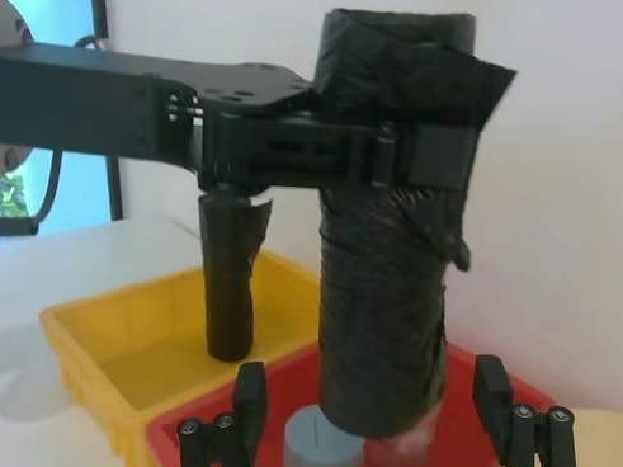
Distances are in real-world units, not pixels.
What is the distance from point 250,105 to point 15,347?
48.1cm

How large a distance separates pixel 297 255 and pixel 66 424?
0.301 meters

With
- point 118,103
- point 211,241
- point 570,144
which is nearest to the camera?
point 118,103

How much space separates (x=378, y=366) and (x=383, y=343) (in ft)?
0.036

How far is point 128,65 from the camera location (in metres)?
0.163

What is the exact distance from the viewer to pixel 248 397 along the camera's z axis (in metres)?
0.152

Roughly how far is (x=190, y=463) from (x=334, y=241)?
0.084 m

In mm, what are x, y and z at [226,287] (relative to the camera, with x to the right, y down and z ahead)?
(-77, 50, 461)

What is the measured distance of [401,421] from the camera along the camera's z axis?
20.0 centimetres

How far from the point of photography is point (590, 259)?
37.0 centimetres

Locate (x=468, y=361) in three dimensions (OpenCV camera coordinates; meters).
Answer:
(0.131, 0.106, 0.404)

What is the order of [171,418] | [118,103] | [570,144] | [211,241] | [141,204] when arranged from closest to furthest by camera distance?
[118,103], [171,418], [570,144], [211,241], [141,204]

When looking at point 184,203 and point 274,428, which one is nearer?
point 274,428

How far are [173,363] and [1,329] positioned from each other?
0.194 metres

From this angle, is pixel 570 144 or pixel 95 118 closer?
pixel 95 118

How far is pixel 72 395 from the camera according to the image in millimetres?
435

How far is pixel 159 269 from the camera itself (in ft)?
2.215

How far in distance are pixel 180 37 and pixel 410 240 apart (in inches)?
25.15

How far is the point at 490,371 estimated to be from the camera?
0.156 meters

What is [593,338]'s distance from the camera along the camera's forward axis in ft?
1.241

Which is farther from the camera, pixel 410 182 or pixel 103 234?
pixel 103 234

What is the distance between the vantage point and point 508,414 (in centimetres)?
14.2

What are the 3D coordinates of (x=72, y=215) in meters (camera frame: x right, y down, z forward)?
(-0.514, -0.038, 1.120)
